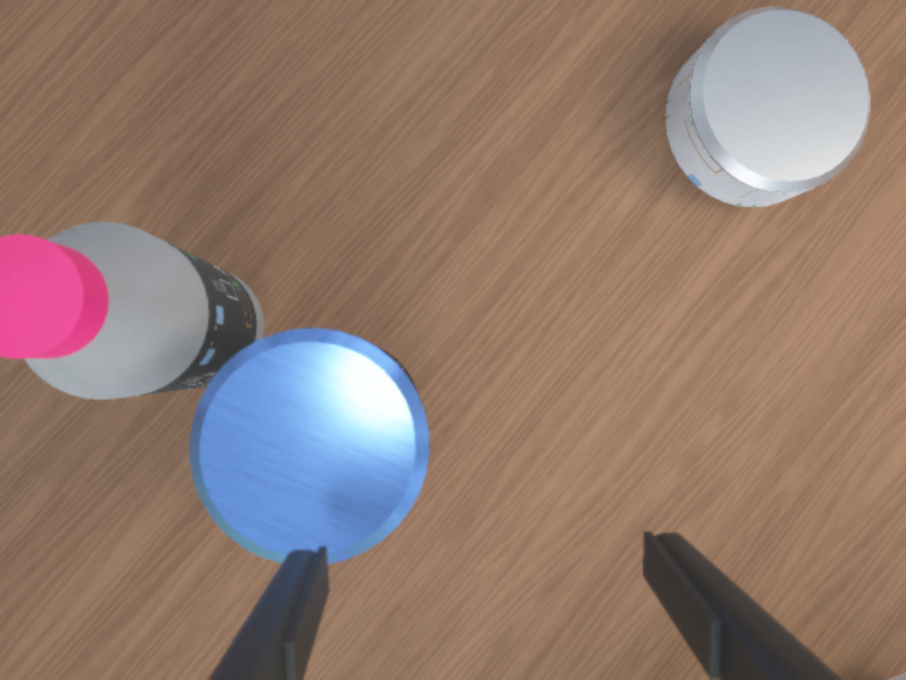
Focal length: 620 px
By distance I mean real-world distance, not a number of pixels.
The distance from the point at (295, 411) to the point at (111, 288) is 6.0 cm.
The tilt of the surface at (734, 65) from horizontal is 0 degrees.
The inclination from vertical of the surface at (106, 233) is 28 degrees.
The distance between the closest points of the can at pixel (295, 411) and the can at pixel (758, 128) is 16.5 cm.
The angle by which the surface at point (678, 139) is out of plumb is 0 degrees.
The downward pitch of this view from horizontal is 85 degrees.
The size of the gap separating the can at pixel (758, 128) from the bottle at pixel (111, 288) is 21.0 cm.
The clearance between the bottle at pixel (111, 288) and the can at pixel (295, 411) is 1.7 cm.
